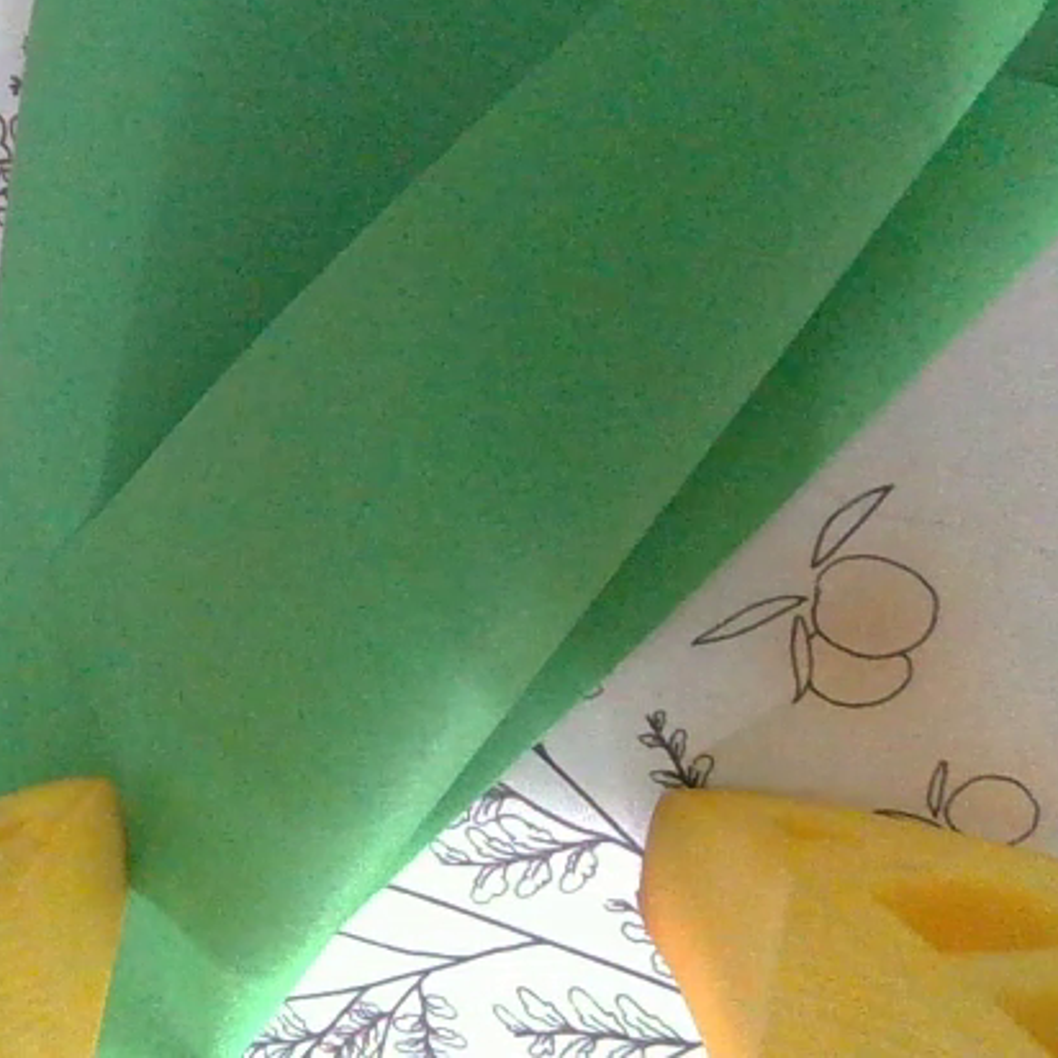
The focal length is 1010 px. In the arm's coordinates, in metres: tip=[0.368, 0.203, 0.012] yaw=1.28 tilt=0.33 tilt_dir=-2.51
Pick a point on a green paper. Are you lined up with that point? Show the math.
Green paper: pixel (532, 211)
Going straight down, the gripper lands at: (408, 822)
Gap right in the picture ≈ 0.011 m
Gap up in the picture ≈ 0.055 m
Picture right, in the arm's axes = (cos(yaw), sin(yaw)) = (cos(1.28), sin(1.28)) = (0.287, 0.958)
Picture up, in the arm's axes = (-sin(yaw), cos(yaw)) = (-0.958, 0.287)
Move = gap right * picture right + gap up * picture up = 0.011 * (0.287, 0.958) + 0.055 * (-0.958, 0.287) = (-0.050, 0.026) m
New position = tip + move = (0.368, 0.203) + (-0.050, 0.026) = (0.318, 0.229) m
Length of the move = sqrt((-0.050)^2 + 0.026^2) = 0.056 m
Lined up (within 0.02 m)? 0.056 >= 0.02, so no
